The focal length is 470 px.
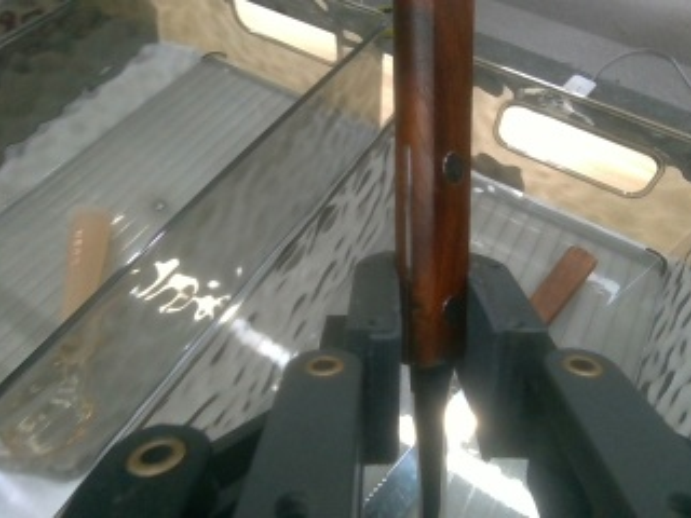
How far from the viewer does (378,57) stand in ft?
0.841

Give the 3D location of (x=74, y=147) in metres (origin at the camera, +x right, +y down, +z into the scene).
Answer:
(-0.166, -0.069, 0.303)

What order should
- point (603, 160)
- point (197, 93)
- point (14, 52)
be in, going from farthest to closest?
point (197, 93) > point (14, 52) > point (603, 160)

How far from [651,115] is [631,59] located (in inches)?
9.92

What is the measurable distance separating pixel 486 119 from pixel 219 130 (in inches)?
6.72

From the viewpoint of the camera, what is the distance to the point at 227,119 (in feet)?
1.043

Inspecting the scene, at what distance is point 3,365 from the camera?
236 millimetres

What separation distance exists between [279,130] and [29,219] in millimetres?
169

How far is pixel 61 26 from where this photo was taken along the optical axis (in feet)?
0.868

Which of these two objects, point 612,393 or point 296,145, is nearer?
point 612,393

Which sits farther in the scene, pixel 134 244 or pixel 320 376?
pixel 134 244

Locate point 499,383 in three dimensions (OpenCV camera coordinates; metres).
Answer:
(0.025, 0.020, 0.073)

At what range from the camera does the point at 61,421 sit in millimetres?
179

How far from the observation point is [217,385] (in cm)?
22.6

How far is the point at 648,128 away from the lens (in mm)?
202

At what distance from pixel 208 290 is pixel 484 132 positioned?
16.8 centimetres

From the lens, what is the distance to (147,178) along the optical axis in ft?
0.962
